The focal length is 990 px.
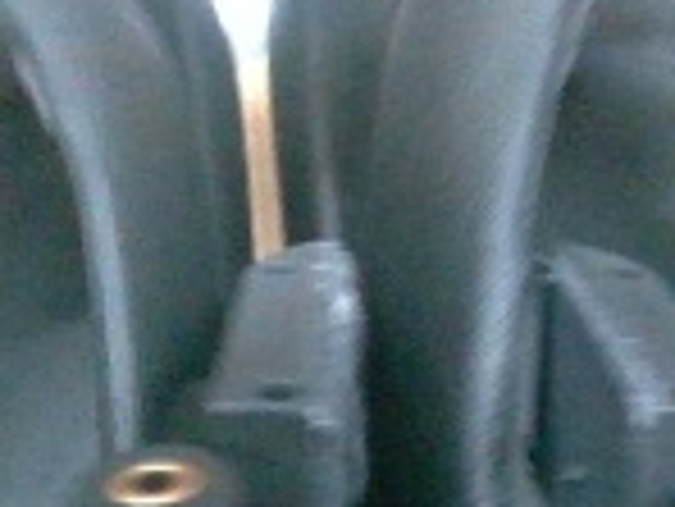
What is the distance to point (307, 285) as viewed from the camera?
9.5 centimetres

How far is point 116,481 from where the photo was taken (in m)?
0.070

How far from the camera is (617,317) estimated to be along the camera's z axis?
3.40 inches

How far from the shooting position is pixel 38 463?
0.425 ft

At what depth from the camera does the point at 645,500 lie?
74 millimetres

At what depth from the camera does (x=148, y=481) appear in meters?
0.071

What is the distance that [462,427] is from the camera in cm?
8.9

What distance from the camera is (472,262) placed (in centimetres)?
9.4
